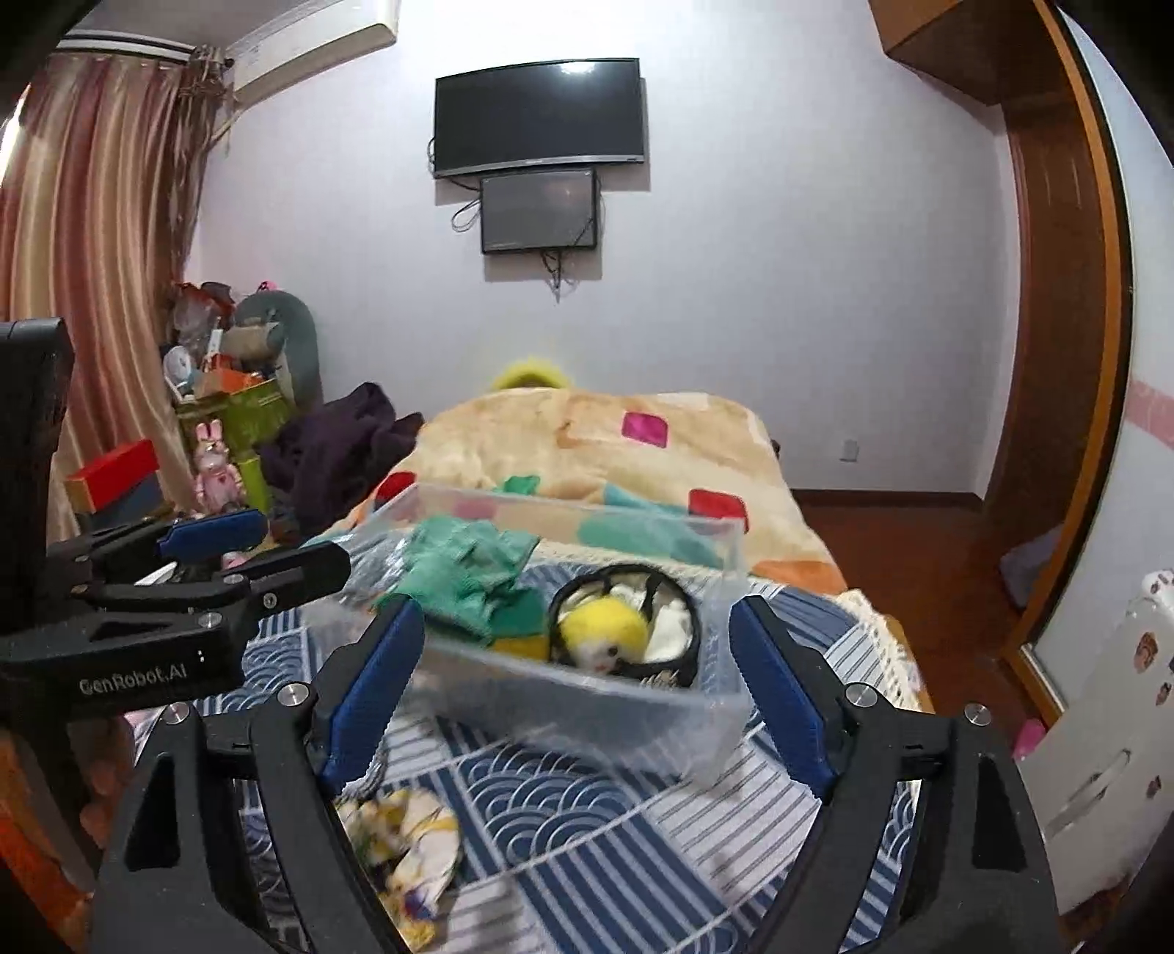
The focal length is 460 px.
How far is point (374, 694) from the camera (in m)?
0.080
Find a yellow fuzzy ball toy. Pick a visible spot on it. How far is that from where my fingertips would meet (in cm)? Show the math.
Where the fingertips would meet: pixel (577, 613), depth ≈ 12.9 cm
Yellow fuzzy ball toy: pixel (601, 630), depth ≈ 22.4 cm
Forward = object depth - fingertip depth = 22.4 - 12.9 = 9.5 cm
Right of the fingertips ≈ 1.3 cm
Down from the fingertips ≈ 3.6 cm
Total distance = √(forward² + right² + down²) = √(9.5² + 1.3² + 3.6²) = 10.2 cm
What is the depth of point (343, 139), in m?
1.202
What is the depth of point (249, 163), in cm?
121.8
